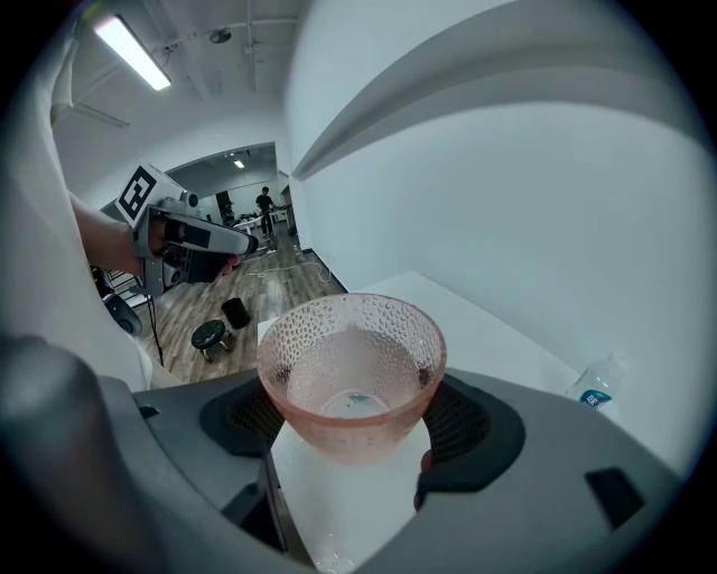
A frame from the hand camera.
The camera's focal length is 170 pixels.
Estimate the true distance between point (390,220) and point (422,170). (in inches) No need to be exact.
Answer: 12 in
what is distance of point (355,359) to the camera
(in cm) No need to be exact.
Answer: 10 cm
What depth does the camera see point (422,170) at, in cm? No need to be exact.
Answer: 54 cm
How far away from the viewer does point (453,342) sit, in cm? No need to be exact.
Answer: 37 cm
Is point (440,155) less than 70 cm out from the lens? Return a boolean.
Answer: True
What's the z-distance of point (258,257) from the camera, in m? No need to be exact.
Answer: 3.55 m
